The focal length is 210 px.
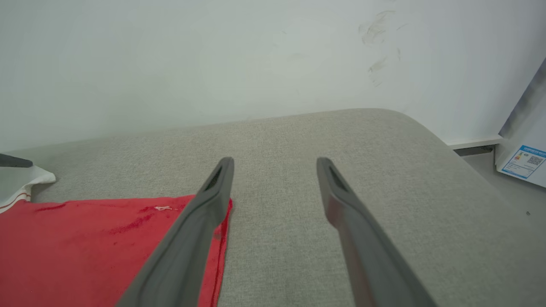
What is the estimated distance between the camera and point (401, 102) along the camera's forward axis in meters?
0.602

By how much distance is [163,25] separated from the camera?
451mm

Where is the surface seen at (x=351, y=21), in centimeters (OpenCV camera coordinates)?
(18.3, -29.6, 47.1)

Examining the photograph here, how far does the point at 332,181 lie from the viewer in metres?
0.087

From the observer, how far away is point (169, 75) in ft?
1.685

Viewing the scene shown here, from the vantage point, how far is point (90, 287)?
0.176 meters

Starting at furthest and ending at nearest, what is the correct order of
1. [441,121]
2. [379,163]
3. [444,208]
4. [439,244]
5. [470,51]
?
[441,121]
[470,51]
[379,163]
[444,208]
[439,244]

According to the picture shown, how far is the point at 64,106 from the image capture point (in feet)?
1.771

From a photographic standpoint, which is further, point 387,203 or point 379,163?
point 379,163

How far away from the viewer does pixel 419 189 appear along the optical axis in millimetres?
242

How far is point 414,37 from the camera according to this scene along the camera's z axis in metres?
0.498

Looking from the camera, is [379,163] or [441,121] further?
[441,121]

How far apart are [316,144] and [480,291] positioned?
0.747 ft

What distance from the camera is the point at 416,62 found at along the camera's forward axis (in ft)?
1.759

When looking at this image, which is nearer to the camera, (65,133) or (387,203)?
(387,203)

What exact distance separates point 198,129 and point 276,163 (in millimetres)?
193

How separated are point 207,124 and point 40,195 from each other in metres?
0.380

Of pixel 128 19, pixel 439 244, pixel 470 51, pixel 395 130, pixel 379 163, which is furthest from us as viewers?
pixel 470 51

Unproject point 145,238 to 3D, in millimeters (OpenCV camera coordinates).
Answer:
(-130, 90, 209)

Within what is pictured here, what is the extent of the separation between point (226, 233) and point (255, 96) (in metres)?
0.424

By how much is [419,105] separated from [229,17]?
22.83 inches

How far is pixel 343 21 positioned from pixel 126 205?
54.2 centimetres

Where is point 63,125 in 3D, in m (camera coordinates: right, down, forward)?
(-0.601, -0.071, 0.575)
